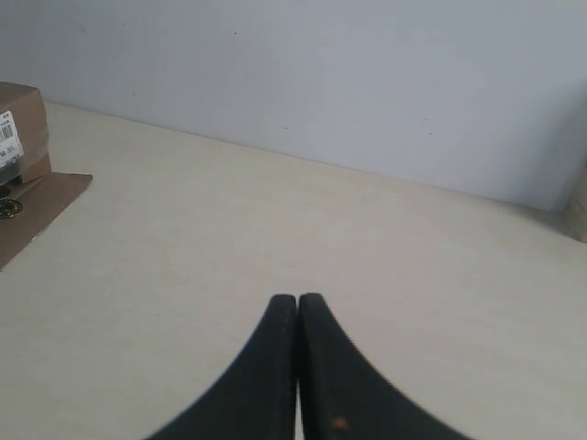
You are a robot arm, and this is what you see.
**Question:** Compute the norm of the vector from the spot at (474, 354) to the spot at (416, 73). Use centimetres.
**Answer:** about 36.5 cm

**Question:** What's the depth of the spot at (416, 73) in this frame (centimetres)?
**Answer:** about 59.8 cm

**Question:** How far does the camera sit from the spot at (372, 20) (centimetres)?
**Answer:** about 57.9 cm

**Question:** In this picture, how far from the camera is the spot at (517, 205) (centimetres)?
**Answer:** about 66.1 cm

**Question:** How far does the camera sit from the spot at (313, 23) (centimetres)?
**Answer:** about 59.7 cm

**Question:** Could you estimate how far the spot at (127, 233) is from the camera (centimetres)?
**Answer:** about 46.2 cm

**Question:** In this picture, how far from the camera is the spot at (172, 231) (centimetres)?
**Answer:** about 47.8 cm

